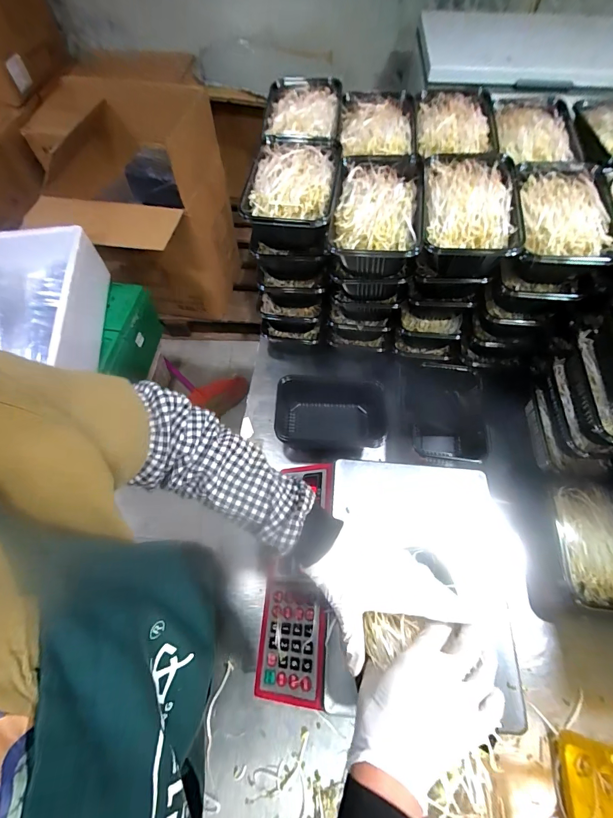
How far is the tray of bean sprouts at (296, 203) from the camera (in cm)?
52.0
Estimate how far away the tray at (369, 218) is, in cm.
50.5
